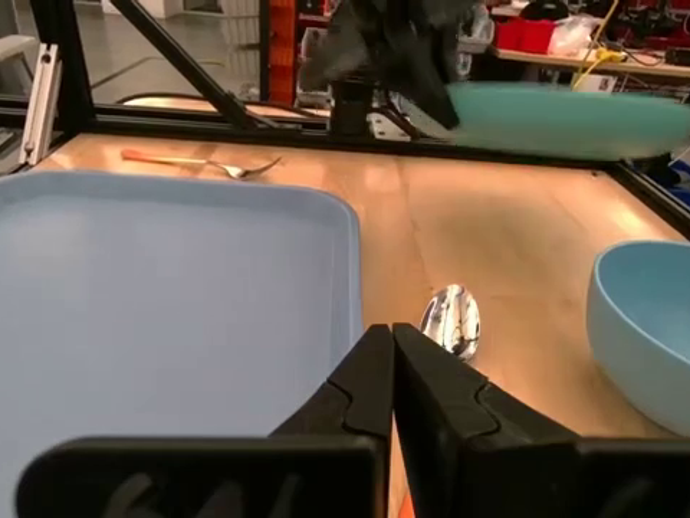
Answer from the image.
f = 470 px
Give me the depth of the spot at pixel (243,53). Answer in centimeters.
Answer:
259.7 cm.
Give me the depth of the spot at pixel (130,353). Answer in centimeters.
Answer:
29.7 cm.
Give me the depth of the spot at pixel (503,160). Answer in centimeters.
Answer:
64.8 cm.
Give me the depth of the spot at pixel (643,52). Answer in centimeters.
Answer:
227.9 cm.
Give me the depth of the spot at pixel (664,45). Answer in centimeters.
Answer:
262.8 cm.
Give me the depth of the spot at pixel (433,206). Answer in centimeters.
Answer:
51.5 cm.
